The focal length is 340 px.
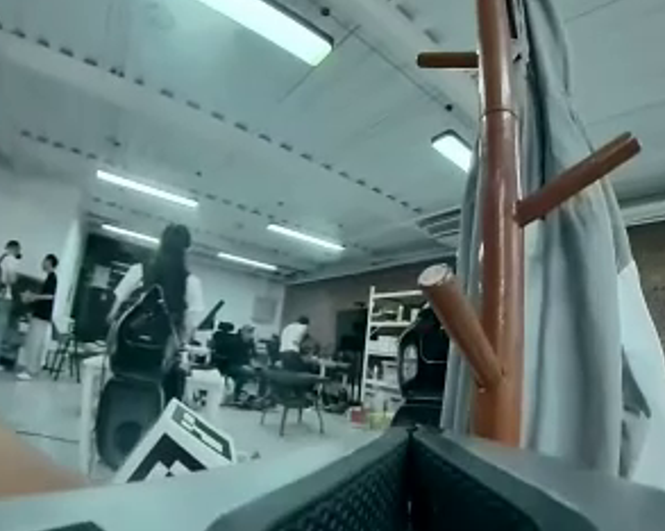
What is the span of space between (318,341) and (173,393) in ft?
10.14

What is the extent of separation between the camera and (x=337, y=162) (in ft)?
10.86

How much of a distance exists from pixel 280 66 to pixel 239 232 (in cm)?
281.5

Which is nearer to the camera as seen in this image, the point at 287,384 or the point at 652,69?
the point at 652,69

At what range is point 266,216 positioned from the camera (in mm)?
4594

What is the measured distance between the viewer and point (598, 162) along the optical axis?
0.16 m

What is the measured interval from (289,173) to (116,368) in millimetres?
2549

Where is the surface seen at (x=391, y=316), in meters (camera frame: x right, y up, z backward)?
(0.744, -0.665, -4.355)

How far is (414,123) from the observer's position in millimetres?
2499

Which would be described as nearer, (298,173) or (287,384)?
(298,173)

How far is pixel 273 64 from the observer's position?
219.0cm

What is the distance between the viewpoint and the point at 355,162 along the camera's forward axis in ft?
10.62

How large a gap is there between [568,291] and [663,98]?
2.67 metres

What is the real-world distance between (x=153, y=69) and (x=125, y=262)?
10.482ft

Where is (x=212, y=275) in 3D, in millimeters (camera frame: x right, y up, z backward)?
(-1600, -140, -4623)

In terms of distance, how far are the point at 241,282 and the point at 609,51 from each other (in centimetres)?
468.1

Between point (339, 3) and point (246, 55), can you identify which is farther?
point (246, 55)

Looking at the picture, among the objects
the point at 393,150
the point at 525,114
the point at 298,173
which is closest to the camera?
the point at 525,114

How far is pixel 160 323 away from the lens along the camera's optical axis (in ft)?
5.41

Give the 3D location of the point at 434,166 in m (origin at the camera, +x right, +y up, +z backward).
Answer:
(0.937, 0.935, -3.032)

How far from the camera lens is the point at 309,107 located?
101.22 inches

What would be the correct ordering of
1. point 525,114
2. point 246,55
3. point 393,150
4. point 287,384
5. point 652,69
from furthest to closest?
point 287,384 → point 393,150 → point 246,55 → point 652,69 → point 525,114

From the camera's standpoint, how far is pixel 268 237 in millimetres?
4706
